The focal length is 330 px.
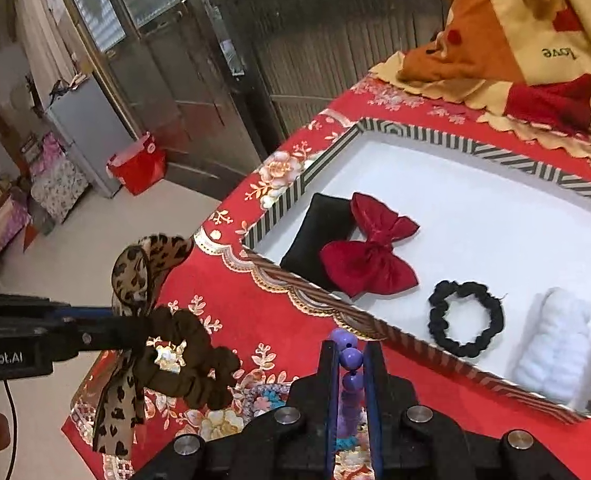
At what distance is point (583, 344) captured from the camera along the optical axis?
0.142m

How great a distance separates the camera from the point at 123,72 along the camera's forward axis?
1.798 m

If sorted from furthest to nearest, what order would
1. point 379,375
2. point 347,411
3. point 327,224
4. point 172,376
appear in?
point 327,224 > point 172,376 > point 347,411 > point 379,375

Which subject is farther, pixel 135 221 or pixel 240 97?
pixel 135 221

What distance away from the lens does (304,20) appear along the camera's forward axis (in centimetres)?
80.6

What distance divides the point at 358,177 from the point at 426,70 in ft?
0.917

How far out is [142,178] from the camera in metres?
2.249

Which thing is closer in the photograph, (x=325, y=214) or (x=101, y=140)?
(x=325, y=214)

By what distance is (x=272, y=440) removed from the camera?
63 millimetres

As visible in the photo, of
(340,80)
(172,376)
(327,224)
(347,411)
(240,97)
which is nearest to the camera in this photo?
(347,411)

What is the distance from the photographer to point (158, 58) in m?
1.379

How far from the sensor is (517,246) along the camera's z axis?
24.6cm

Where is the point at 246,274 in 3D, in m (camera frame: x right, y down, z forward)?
(-0.050, 0.035, 0.332)

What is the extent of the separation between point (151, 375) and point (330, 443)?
131 mm

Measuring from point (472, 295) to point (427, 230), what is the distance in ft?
0.263

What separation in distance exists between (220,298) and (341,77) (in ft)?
2.723

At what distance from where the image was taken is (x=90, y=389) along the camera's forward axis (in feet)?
0.980

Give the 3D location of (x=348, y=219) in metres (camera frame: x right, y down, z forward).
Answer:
(0.048, -0.019, 0.297)

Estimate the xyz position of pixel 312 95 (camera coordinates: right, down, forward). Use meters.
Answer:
(0.044, -0.497, 1.041)

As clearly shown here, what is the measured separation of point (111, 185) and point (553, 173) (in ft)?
9.634

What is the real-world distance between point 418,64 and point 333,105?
175 mm

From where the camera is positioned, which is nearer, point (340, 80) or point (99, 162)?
point (340, 80)

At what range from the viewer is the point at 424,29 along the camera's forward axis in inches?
24.04
